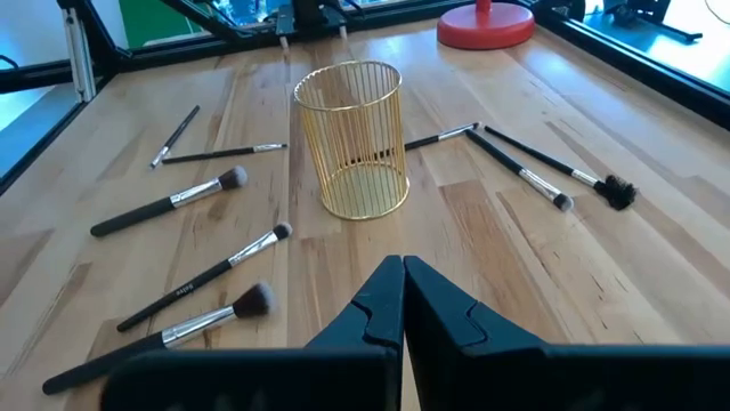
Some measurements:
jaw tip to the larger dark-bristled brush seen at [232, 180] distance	0.293 m
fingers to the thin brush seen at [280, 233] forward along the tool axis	0.180 m
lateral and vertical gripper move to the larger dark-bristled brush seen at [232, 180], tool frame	Left 0.146 m, then down 0.047 m
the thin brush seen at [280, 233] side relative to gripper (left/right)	Left
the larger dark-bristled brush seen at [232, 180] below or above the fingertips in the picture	Above
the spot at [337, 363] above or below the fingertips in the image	Below
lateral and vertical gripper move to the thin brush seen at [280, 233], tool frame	Left 0.085 m, then down 0.071 m
